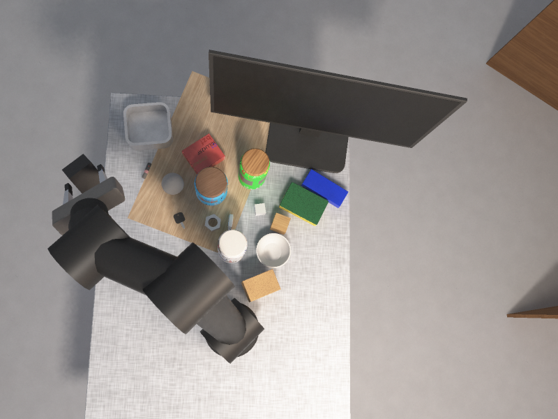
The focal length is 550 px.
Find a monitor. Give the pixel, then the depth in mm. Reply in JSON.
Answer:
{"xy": [321, 109], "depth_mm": 1275}

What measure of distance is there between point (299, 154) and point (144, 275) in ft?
2.273

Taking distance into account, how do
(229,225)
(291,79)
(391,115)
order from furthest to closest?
(229,225) > (391,115) > (291,79)

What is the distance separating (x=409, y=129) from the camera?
1318 mm

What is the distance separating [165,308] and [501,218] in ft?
6.650

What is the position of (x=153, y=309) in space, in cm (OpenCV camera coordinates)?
(-31.5, 25.2, 138.1)

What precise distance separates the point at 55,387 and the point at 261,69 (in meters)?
1.676

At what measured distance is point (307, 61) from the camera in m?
2.536

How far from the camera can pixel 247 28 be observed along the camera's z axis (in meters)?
2.533

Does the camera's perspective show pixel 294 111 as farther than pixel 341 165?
No

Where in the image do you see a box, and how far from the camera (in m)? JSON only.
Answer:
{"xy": [261, 285], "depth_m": 1.336}

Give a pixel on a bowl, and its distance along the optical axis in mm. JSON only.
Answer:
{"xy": [273, 250], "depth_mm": 1437}

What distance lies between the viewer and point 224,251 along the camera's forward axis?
1273 millimetres

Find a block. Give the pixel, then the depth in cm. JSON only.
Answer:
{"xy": [82, 173], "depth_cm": 114.8}

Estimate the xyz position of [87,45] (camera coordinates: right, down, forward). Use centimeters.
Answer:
(-85.1, -72.7, 243.6)

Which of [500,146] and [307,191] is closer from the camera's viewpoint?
[307,191]

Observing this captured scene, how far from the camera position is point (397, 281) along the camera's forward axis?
94.29 inches

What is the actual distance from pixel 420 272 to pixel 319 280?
1.106m

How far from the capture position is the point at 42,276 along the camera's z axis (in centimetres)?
223.9

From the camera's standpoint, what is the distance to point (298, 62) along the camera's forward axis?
2531 mm

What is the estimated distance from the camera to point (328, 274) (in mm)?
1445
